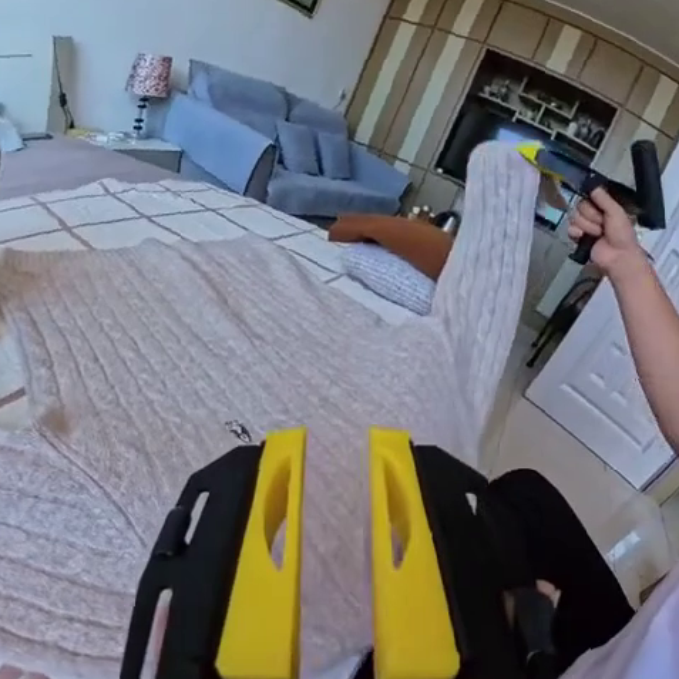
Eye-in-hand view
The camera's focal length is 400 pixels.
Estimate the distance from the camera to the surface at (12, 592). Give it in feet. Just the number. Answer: 0.5
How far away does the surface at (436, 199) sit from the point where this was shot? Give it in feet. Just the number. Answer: 13.6
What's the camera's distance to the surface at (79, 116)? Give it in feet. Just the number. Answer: 6.5
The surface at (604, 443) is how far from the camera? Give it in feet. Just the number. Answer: 7.1
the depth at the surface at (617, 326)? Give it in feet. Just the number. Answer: 6.7
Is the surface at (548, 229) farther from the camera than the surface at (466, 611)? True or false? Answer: true
